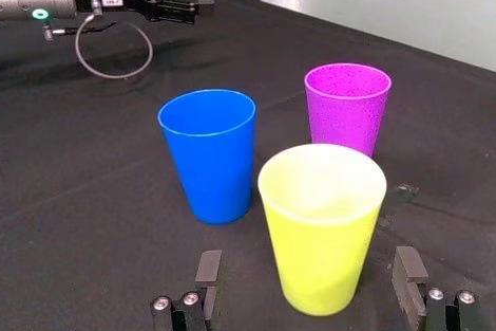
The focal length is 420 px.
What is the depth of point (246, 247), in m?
0.281
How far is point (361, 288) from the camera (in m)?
0.252
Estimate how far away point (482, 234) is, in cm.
28.7
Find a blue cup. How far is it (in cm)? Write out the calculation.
Position in the image: (207, 125)
Edge pixels: (198, 91), (244, 214)
Span in the image = sqrt((244 - 198)^2 + (214 - 91)^2) = 131 px
Actual span: about 9.4 cm
Depth = focal length * actual span / span in the image = 420 * 9.4 / 131 = 30.1 cm
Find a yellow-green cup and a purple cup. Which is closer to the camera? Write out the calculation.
Yellow-green cup: at (322, 189), depth: about 23.7 cm
Purple cup: at (353, 88), depth: about 34.5 cm
Comparison: 23.7 < 34.5
Closer: yellow-green cup
